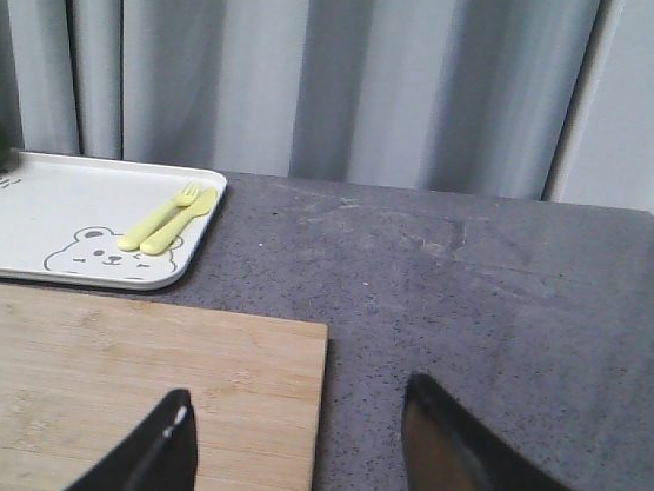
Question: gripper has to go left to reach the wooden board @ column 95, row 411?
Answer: yes

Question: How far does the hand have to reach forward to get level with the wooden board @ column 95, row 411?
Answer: Around 19.4 cm forward.

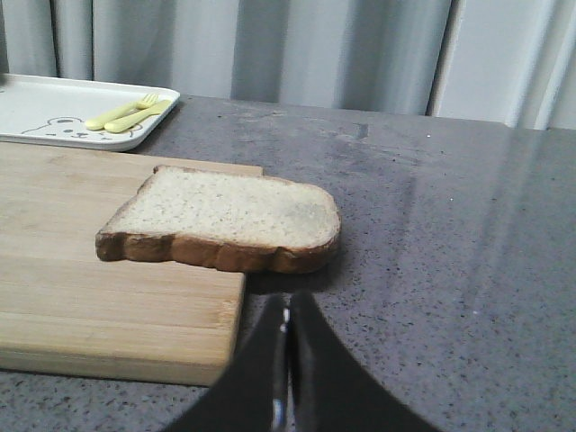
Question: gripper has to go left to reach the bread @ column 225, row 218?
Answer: yes

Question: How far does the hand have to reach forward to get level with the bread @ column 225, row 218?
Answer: Around 15.7 cm forward.

